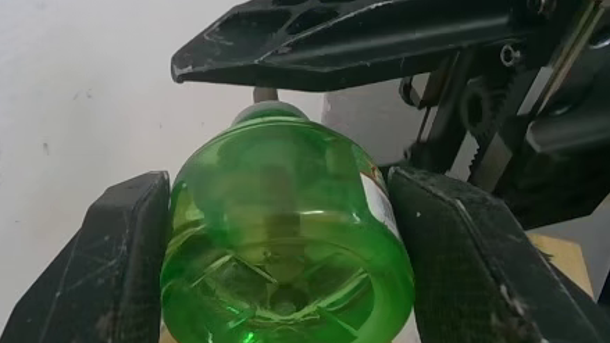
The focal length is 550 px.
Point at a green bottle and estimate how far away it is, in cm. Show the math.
Position in the image: (285, 249)
Edges: (168, 240), (400, 240)
Size in the image = 400 - 168 = 232 px
Physical size: about 3.6 cm
Distance from the camera = focal length * physical size / size in the image = 550 * 3.6 / 232 = 8.5 cm
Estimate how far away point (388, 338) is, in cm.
9.4
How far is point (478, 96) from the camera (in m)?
0.123
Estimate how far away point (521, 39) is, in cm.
10.5
